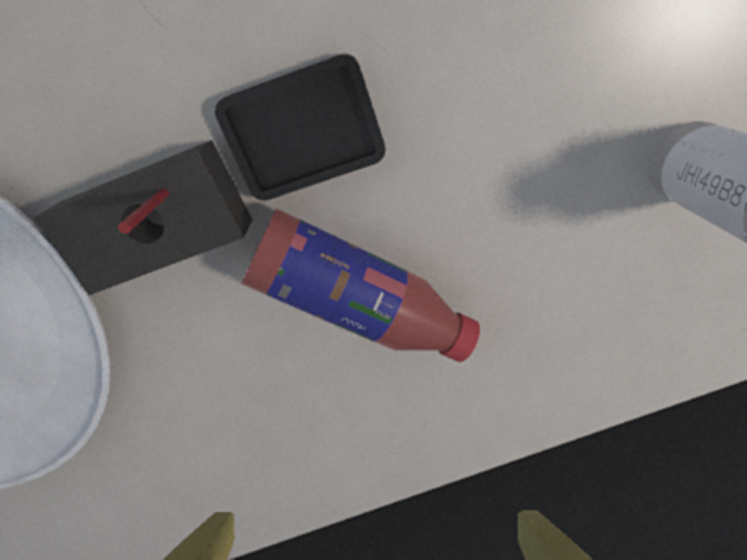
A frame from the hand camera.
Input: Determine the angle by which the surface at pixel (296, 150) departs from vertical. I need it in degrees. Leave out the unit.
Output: 90
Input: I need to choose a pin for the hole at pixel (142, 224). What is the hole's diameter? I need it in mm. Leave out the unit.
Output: 24
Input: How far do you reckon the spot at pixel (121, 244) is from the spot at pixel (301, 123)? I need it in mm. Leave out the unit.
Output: 124
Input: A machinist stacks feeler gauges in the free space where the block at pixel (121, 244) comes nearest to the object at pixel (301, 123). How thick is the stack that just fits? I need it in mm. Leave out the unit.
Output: 11
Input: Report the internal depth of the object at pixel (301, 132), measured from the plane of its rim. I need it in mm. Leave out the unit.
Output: 8
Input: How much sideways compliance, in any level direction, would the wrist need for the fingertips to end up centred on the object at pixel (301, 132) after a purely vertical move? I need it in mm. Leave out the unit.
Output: 46
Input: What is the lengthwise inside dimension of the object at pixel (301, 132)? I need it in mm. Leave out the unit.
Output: 72
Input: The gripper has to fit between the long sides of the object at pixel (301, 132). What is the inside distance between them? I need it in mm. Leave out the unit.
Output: 49
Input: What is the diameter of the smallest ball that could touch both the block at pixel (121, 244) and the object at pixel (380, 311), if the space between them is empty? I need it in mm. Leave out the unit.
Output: 10
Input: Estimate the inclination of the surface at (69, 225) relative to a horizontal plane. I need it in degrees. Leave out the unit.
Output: 0
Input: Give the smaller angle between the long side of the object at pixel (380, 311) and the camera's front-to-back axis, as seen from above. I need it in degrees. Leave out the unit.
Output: 59
